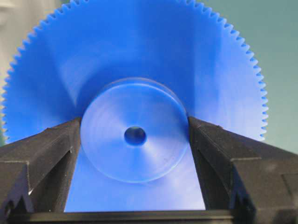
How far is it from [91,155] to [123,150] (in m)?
0.018

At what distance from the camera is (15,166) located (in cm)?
9.7

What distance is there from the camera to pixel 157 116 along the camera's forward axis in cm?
16.2

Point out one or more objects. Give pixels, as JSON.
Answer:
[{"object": "large gear", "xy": [140, 56]}]

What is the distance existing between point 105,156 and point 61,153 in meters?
0.039

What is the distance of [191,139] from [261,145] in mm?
45

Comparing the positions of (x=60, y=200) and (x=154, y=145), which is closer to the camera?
(x=60, y=200)

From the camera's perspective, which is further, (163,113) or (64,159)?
(163,113)

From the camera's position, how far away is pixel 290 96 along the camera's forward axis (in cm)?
28.1

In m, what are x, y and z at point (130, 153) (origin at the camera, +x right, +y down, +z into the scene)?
(-0.007, 0.024, 0.167)

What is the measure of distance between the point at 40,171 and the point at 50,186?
24 millimetres

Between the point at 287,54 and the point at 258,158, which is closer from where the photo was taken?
the point at 258,158

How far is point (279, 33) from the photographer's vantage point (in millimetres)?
268

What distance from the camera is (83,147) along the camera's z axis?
16.4 cm

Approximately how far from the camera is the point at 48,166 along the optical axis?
11.7cm

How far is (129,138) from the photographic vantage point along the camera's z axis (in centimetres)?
17.0

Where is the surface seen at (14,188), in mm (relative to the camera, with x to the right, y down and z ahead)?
(-40, 24, 91)

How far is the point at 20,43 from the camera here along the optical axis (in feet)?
0.713
